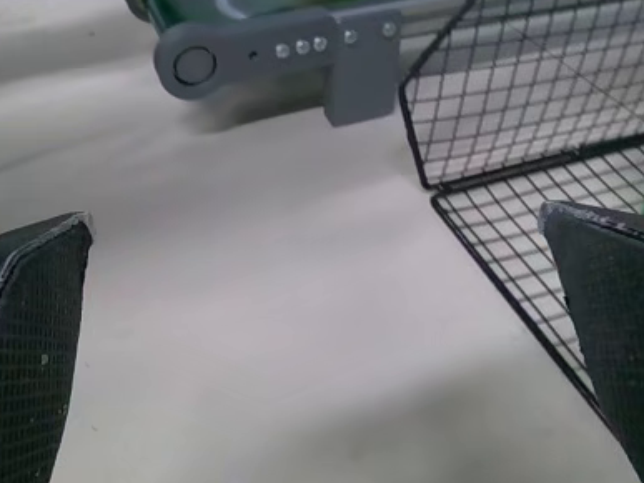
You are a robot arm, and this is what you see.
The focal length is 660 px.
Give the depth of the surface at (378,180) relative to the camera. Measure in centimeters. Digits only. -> 34.7
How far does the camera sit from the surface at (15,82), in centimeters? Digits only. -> 42.4
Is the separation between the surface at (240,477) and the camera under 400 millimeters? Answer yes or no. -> Yes.
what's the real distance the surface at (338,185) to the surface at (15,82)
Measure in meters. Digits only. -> 0.245
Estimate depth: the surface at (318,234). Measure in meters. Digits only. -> 0.316
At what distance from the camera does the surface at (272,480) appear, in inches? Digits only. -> 8.9
